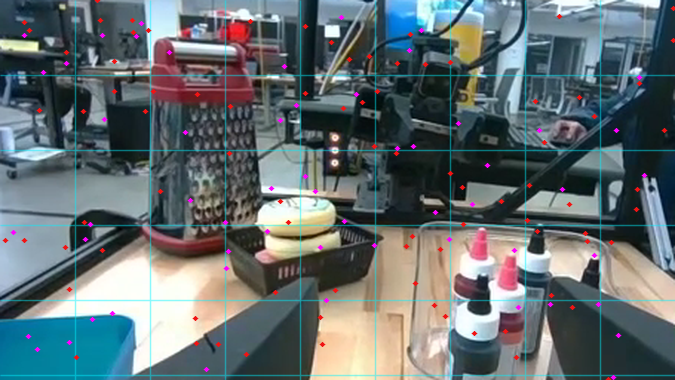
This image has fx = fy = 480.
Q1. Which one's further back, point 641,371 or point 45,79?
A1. point 45,79

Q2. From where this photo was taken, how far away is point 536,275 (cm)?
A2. approx. 39.0 cm

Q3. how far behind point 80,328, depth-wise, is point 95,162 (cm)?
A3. approx. 407.7 cm

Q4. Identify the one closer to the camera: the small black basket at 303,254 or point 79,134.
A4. the small black basket at 303,254

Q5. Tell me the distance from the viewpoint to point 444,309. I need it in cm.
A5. approx. 50.1 cm

